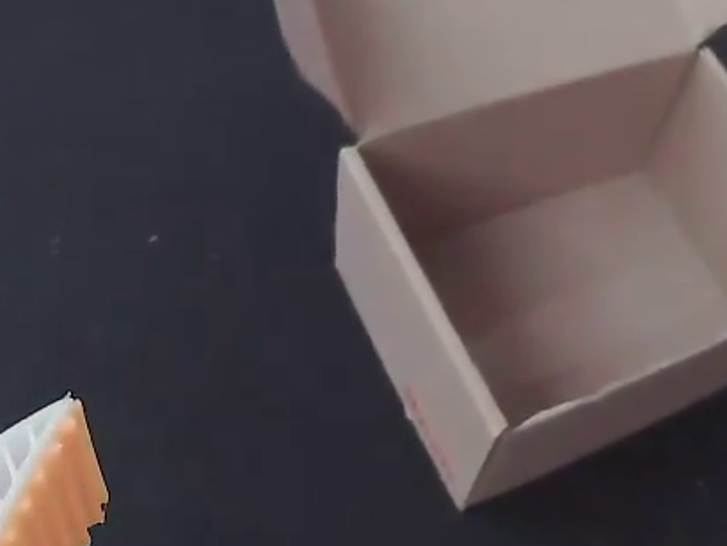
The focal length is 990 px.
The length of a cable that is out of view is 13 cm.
Operator: Compared with the spot at (491, 72), is the spot at (633, 290) closer to the camera? Return JSON.
Robot: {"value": false}
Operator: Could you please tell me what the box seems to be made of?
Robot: Thin cardboard
Operator: What distance is the spot at (31, 157) from the camera at (centimetres)? Return JSON.
Robot: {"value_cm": 46.9}
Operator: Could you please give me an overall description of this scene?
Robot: A pale, pinkish-beige cardboard box sits with its lid open on a dark surface, and it looks empty inside. There is some faint red printing on one of its outer sides. At the lower left edge, a ridged orange and white piece, likely part of the gripper, comes into view.
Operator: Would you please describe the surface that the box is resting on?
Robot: The box is resting on a dark, nearly black surface with a few tiny pale specks.
Operator: Quick one: depth of the box at (576, 265) (centimetres)? Return JSON.
Robot: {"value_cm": 45.4}
Operator: Nearer to camera: the spot at (527, 59), or the spot at (96, 107)? Return JSON.
Robot: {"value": "spot at (527, 59)"}
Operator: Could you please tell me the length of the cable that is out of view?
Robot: 13 cm
